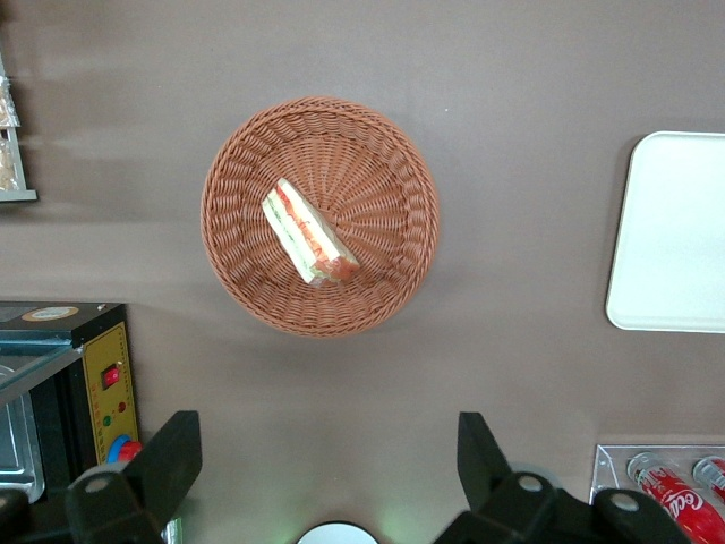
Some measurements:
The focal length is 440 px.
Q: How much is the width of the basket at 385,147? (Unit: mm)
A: 293 mm
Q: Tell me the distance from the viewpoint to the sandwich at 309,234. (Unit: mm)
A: 500 mm
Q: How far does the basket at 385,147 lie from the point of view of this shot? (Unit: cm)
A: 54.0 cm
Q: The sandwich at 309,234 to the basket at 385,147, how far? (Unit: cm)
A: 14.7 cm
